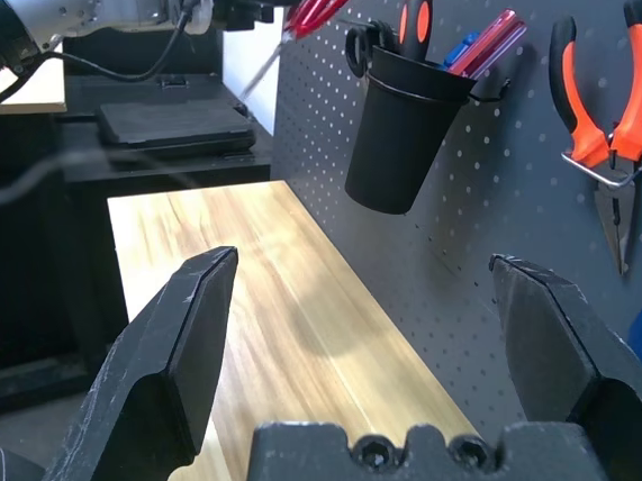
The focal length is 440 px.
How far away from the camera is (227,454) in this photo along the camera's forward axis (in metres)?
0.39

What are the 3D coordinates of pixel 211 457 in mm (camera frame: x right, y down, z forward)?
(-95, 190, 389)

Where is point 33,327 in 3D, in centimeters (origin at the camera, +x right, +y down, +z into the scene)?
(-67.3, 20.4, 104.6)

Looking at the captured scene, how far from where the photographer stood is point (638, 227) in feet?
0.91

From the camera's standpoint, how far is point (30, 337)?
106.5cm

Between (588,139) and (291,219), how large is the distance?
49.7 centimetres

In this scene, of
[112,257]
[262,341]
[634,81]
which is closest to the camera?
[634,81]

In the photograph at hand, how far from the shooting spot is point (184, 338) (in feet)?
0.29

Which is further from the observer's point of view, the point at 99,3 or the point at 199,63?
the point at 199,63

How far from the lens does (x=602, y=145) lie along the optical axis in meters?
0.27

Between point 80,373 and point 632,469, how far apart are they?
115.5 cm

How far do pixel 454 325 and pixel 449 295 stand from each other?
3.2cm

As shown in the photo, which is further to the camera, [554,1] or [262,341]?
[262,341]

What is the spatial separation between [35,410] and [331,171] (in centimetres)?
91.8

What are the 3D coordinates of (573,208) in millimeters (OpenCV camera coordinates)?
(181, -23, 315)

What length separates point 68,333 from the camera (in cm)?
109.9

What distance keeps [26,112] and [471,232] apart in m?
0.66

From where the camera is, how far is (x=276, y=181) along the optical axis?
31.88 inches

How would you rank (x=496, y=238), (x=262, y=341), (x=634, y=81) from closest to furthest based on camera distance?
1. (x=634, y=81)
2. (x=496, y=238)
3. (x=262, y=341)

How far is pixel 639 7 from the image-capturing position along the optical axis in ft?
0.80

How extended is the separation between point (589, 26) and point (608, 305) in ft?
0.61

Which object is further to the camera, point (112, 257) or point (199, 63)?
point (199, 63)

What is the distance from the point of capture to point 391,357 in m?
0.51
